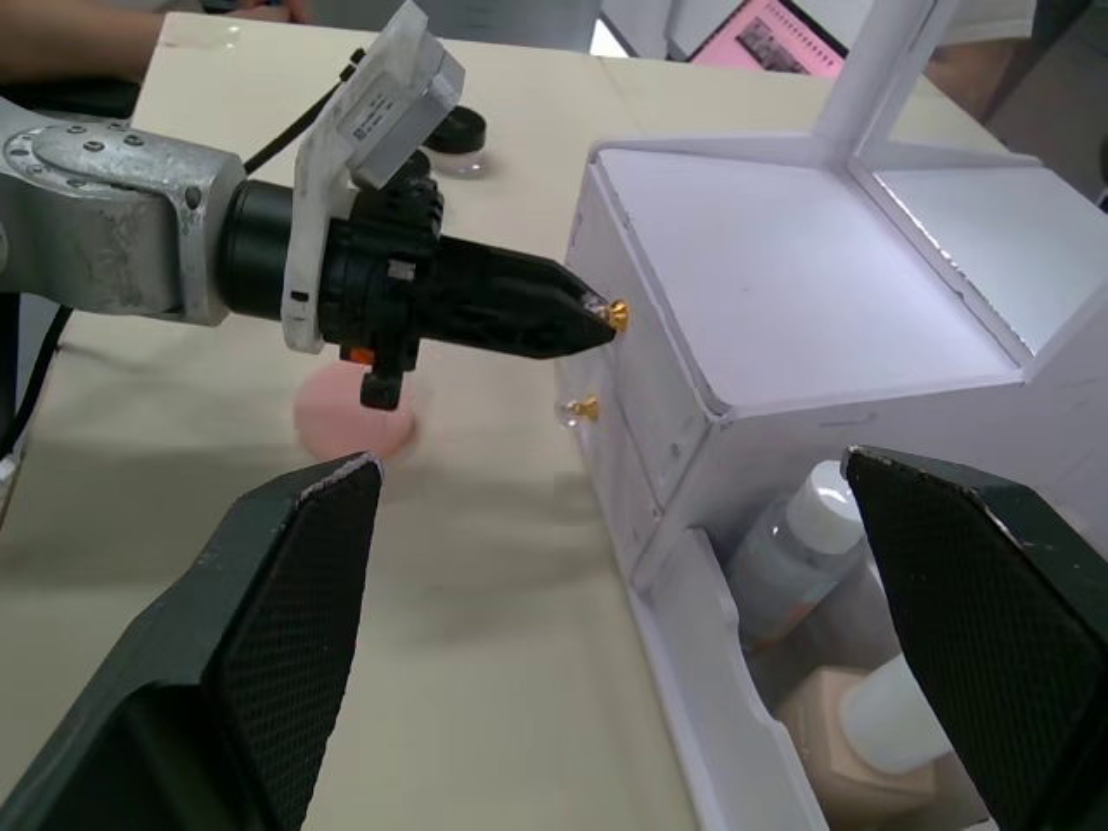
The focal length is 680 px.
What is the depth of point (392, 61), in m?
0.19
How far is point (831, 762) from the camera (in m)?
0.20
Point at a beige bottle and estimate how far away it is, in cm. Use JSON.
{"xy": [868, 734], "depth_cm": 18.9}
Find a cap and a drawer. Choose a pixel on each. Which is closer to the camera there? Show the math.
Cap: at (821, 515), depth ≈ 20.3 cm
Drawer: at (667, 423), depth ≈ 24.1 cm
Depths: 20.3 < 24.1
Closer to the camera: cap
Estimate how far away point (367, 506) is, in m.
0.10
